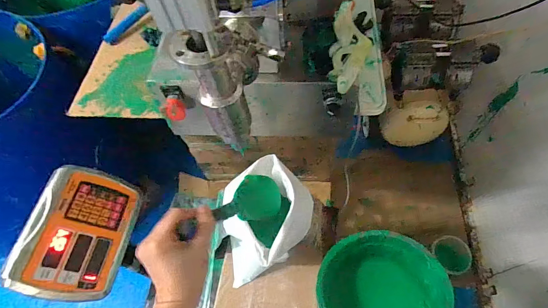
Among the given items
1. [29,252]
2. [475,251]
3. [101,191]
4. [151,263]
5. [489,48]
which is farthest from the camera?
[475,251]

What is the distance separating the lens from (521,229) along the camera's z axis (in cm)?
95.3

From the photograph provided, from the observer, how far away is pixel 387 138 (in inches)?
52.04

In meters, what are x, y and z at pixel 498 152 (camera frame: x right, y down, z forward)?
(0.826, -0.004, 1.087)

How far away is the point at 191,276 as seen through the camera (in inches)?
14.16

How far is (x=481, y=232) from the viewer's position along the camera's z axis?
1.139m

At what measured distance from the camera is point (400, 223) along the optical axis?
1290 millimetres

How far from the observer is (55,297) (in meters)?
0.588

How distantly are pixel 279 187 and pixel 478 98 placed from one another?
1032mm

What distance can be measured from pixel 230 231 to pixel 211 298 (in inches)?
5.77

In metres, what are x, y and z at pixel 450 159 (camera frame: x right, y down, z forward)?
(0.763, 0.023, 1.292)

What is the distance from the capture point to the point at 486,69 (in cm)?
111.1

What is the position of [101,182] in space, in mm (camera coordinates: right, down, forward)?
(-352, 61, 690)

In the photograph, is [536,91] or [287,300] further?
[536,91]

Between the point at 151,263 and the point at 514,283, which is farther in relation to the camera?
the point at 514,283

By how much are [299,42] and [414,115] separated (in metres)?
0.854

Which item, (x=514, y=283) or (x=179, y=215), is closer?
(x=179, y=215)

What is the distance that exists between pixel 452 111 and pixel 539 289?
2.500ft

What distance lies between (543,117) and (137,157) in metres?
1.289

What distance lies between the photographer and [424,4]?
116.2 cm

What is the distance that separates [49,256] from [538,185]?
1247 mm

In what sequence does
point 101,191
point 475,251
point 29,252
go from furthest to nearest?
point 475,251 → point 101,191 → point 29,252

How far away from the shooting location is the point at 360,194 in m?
1.351
